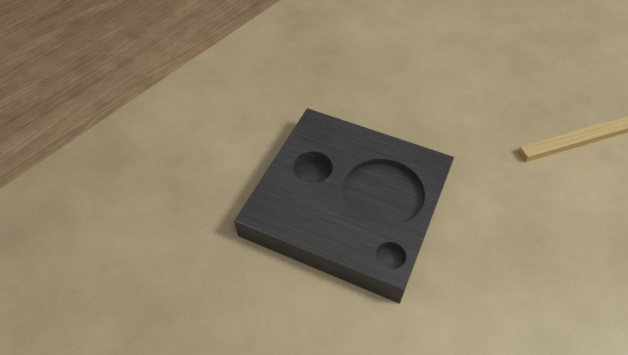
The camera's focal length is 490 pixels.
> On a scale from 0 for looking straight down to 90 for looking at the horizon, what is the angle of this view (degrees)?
36
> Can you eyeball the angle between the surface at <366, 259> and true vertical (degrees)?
90
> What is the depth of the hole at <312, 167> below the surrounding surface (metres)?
0.01
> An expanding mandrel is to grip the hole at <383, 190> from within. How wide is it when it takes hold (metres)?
0.05
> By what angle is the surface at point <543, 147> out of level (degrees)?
1
